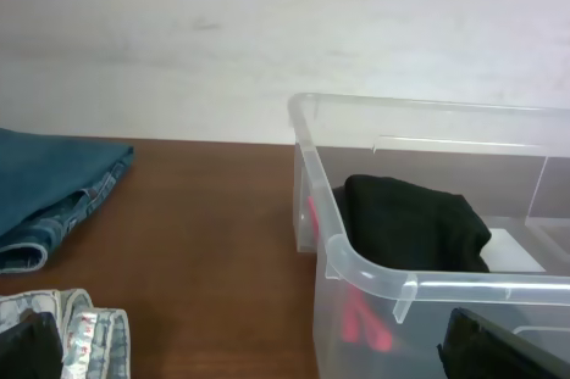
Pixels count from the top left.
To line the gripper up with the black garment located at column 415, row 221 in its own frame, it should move 14 centimeters to the right and 11 centimeters down.
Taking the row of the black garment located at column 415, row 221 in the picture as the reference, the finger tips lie below it.
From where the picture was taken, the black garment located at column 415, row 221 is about 35 centimeters away.
